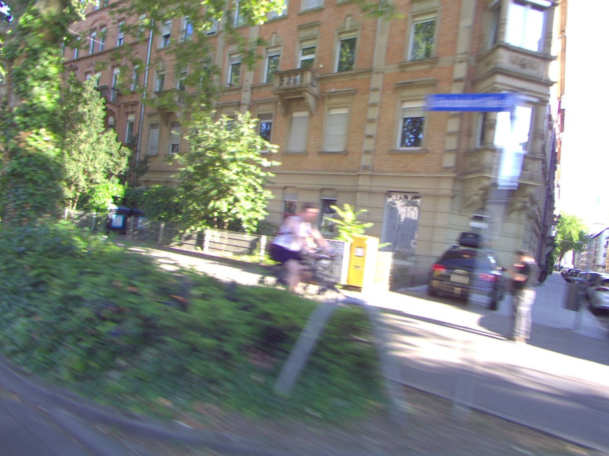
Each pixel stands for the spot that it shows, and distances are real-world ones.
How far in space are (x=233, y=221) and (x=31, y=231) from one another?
10260mm

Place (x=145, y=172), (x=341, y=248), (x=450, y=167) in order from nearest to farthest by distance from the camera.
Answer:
(x=341, y=248) → (x=450, y=167) → (x=145, y=172)

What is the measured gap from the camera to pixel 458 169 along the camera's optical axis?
14.3 meters

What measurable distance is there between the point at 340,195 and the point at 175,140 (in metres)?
13.0

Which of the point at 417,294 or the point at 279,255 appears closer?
the point at 279,255

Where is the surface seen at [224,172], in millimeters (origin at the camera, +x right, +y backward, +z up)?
(-2710, -13027, 1822)

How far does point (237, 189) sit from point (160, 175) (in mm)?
14514

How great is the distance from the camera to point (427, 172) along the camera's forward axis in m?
14.7

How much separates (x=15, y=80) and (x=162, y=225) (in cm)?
818

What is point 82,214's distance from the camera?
1847cm

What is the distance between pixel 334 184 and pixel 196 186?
6.50 meters

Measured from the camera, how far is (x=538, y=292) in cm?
1693

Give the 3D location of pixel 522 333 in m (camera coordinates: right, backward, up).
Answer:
(3.81, -6.33, -1.77)

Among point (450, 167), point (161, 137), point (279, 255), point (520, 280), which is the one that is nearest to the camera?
point (279, 255)

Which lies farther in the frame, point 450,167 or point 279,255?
point 450,167

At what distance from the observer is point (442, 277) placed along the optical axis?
31.1 ft

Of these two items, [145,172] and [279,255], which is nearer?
[279,255]

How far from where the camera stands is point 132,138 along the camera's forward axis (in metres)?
27.0

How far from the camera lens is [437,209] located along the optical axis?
14.3 metres

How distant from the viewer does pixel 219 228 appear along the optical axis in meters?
14.2

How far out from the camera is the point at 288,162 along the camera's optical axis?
18.9m

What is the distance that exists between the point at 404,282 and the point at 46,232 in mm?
8819

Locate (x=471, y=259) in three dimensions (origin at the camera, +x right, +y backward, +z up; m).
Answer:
(4.33, -9.52, -0.78)
